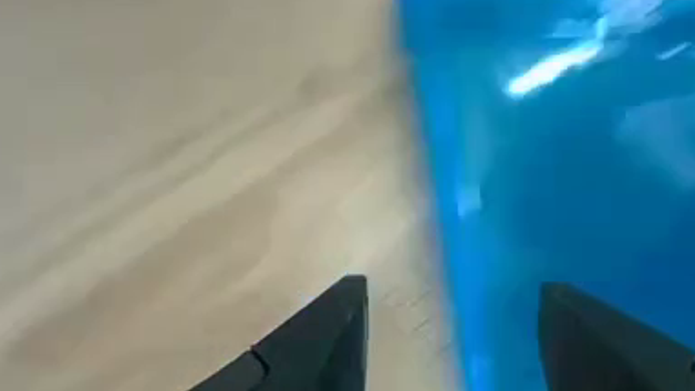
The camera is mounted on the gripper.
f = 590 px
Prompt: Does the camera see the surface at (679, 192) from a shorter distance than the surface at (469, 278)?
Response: no

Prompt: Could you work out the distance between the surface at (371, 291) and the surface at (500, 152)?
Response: about 0.052m

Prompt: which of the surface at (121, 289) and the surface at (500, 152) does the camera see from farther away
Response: the surface at (500, 152)

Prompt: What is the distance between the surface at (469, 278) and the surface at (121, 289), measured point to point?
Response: about 0.080m

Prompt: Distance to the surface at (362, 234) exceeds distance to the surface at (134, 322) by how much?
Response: about 0.021m

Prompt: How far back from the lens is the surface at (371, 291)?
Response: about 0.141m

